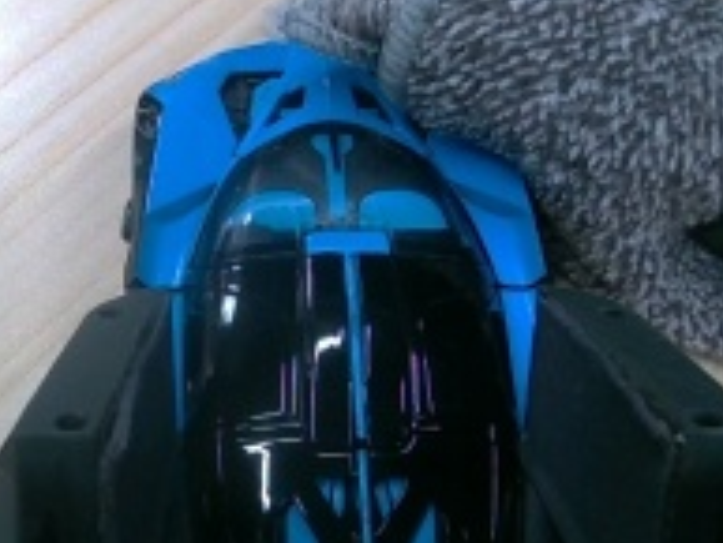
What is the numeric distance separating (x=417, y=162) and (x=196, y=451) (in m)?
0.058

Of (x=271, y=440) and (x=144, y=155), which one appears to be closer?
(x=271, y=440)

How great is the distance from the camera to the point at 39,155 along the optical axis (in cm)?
15.8

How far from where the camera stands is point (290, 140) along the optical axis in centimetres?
12.7

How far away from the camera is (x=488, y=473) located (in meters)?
0.089

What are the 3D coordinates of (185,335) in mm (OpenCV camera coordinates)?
(-22, 8, 98)

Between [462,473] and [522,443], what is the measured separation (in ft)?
0.037

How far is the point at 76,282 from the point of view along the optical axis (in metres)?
0.144

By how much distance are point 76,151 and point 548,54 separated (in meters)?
0.091

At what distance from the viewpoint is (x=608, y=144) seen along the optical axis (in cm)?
13.1

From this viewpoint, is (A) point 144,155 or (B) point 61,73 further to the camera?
(B) point 61,73

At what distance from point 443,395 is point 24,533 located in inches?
1.89

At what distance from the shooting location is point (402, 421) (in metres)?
0.089

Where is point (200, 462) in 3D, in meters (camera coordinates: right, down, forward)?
(-0.018, 0.021, 0.087)

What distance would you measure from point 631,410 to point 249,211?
0.192ft

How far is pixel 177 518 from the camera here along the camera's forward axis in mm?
85

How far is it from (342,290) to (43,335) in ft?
0.228

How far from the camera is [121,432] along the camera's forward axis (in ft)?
0.237

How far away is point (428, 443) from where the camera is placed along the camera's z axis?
0.291 feet

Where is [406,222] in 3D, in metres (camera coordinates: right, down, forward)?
(0.006, -0.006, 0.110)

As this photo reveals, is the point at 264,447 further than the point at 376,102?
No

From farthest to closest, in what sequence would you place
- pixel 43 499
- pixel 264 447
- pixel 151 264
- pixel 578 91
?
pixel 578 91, pixel 151 264, pixel 264 447, pixel 43 499

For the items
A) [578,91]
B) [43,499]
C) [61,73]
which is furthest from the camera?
[61,73]
